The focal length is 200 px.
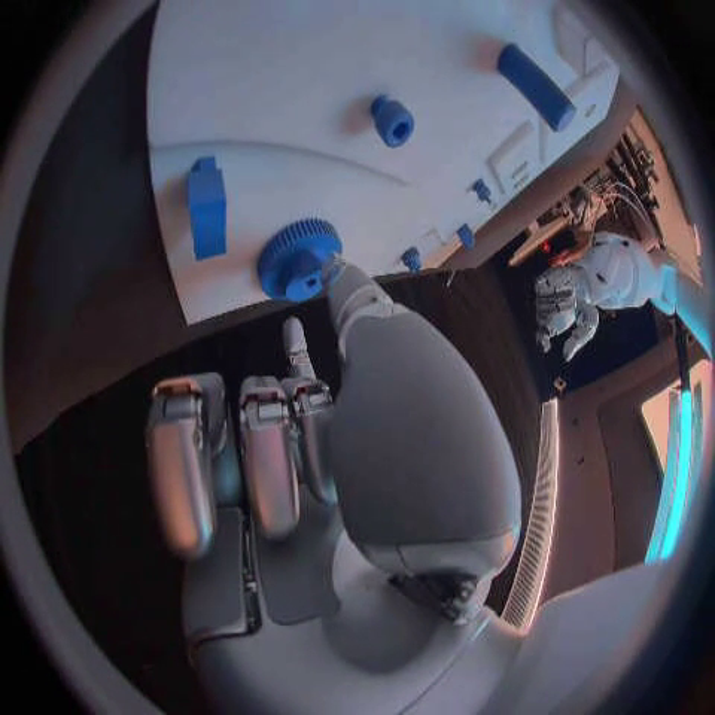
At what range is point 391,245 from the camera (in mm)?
189

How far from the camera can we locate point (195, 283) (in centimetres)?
9.7

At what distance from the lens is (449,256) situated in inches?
13.12

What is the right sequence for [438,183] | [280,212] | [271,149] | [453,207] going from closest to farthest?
[271,149]
[280,212]
[438,183]
[453,207]

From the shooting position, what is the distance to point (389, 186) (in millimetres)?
115

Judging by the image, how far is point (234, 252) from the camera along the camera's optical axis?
9.7cm

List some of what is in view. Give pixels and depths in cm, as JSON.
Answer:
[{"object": "blue gear", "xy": [298, 261], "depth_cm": 11.1}, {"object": "blue block", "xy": [207, 207], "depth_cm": 4.6}]

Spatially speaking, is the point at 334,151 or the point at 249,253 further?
the point at 249,253

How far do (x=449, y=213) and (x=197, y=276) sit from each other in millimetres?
232

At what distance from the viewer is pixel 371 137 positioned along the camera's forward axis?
2.67 inches

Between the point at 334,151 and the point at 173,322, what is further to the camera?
the point at 173,322

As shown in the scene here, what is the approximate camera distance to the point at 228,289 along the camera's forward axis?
0.120 m

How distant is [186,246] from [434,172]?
15.7 centimetres

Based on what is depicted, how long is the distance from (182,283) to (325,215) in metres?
0.092

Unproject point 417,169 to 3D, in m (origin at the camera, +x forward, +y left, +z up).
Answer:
(0.102, -0.042, 0.095)

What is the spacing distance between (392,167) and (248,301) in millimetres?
126

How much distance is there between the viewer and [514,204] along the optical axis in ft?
0.781

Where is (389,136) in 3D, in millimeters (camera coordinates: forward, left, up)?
(56, -14, 64)
